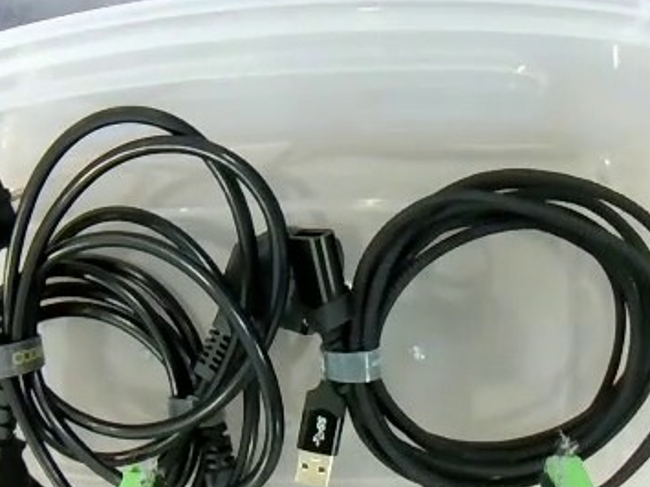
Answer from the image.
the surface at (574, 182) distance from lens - 19.4cm.
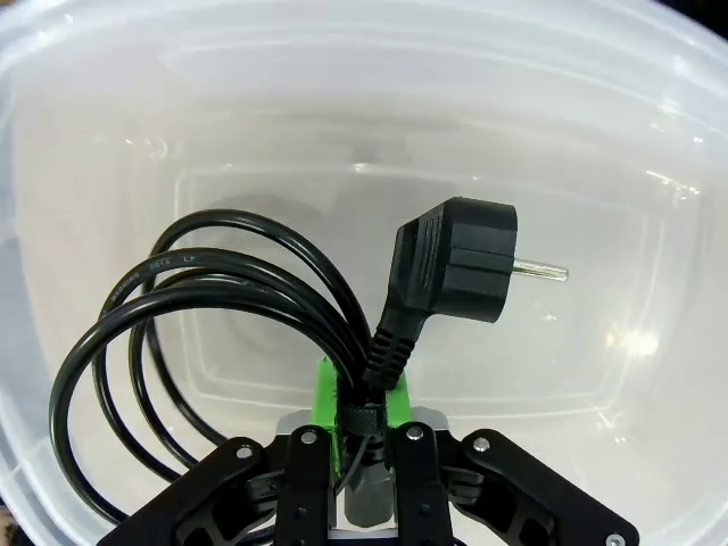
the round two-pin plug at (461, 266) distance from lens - 10.6cm.
